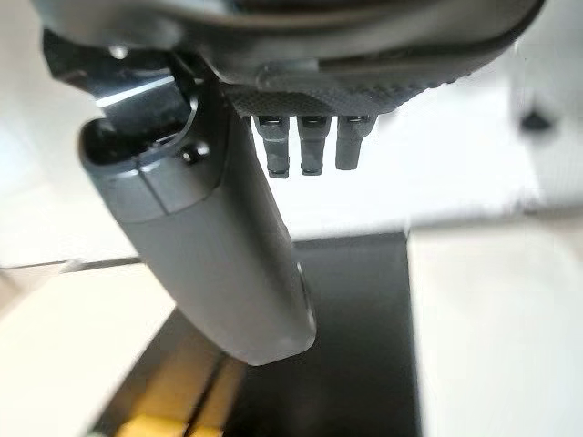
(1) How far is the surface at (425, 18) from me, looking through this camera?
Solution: 4.3 cm
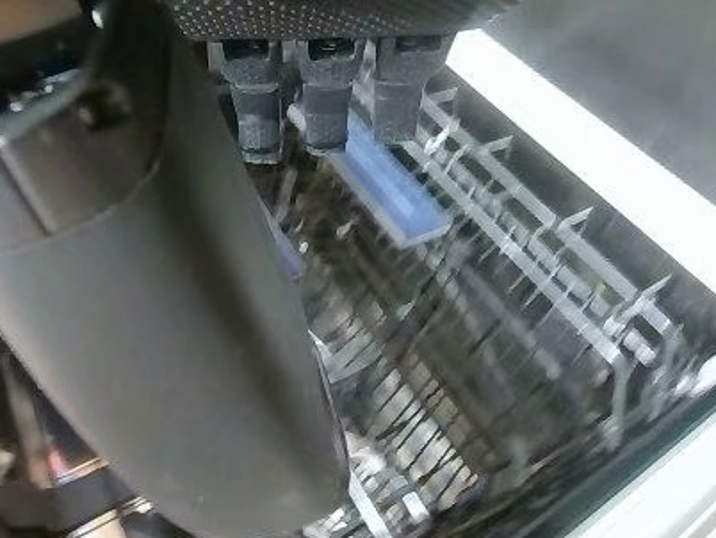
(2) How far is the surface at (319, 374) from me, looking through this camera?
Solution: 10.5 cm
